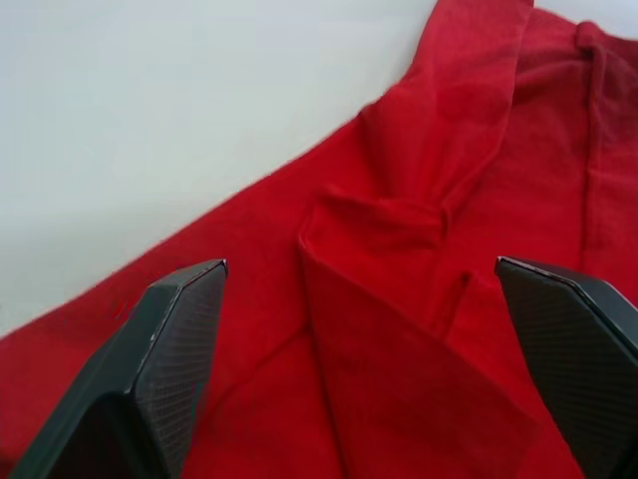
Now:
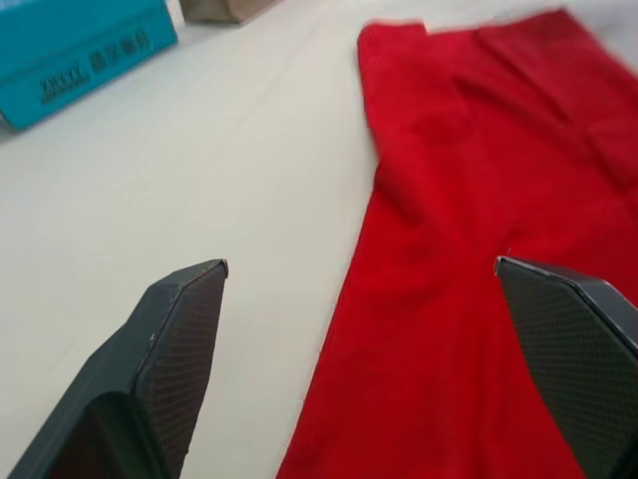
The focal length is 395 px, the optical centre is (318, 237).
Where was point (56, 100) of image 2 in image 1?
out of view
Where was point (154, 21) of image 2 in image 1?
out of view
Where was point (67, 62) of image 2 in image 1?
out of view
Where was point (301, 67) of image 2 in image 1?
out of view
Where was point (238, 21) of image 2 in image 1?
out of view
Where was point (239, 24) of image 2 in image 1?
out of view
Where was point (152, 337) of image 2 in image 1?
on the gripper
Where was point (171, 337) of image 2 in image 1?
on the gripper
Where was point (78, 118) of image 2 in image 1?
out of view
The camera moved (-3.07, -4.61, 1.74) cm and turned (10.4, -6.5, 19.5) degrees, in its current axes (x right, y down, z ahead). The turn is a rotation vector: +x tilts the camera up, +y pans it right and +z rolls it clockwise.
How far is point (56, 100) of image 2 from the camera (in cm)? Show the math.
In image 1: out of view, so can't triangulate
Estimated depth ≈ 39.3 cm
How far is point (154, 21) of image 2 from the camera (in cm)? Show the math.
In image 1: out of view, so can't triangulate
Estimated depth ≈ 44.6 cm
